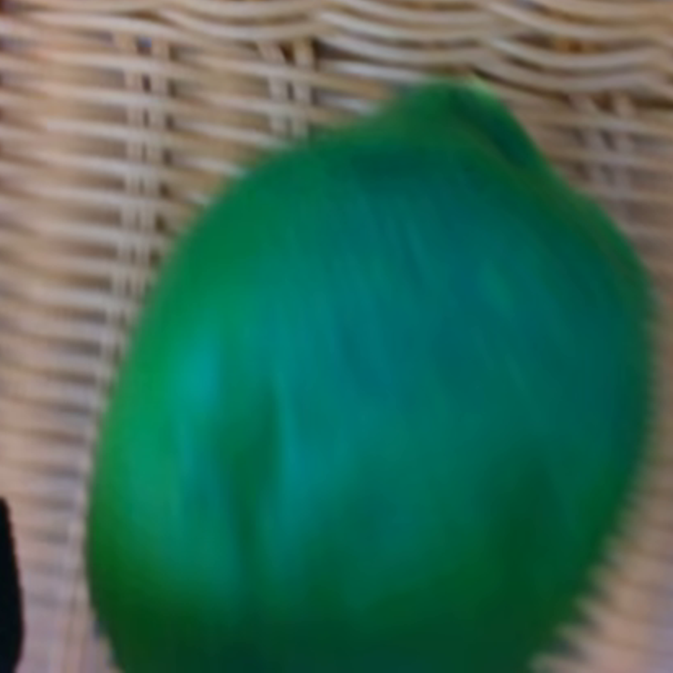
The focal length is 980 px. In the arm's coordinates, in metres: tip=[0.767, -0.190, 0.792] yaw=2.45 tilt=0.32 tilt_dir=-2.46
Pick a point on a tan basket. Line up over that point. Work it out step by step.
Tan basket: at (64, 61)
Where the gripper would land: (364, 444)
Error right in the image ≈ -0.049 m
Error up in the image ≈ 0.065 m
Image right, in the arm's axes = (cos(yaw), sin(yaw)) = (cos(2.45), sin(2.45)) = (-0.770, 0.638)
Image up, in the arm's axes = (-sin(yaw), cos(yaw)) = (-0.638, -0.770)
Move = error right · image right + error up · image up = -0.049 · (-0.770, 0.638) + 0.065 · (-0.638, -0.770) = (-0.004, -0.081) m
New position = tip + move = (0.767, -0.190) + (-0.004, -0.081) = (0.763, -0.271) m
Distance to move = √((-0.004)² + (-0.081)²) = 0.081 m
Lined up before moving (within 0.02 m)? 0.081 ≥ 0.02, so no
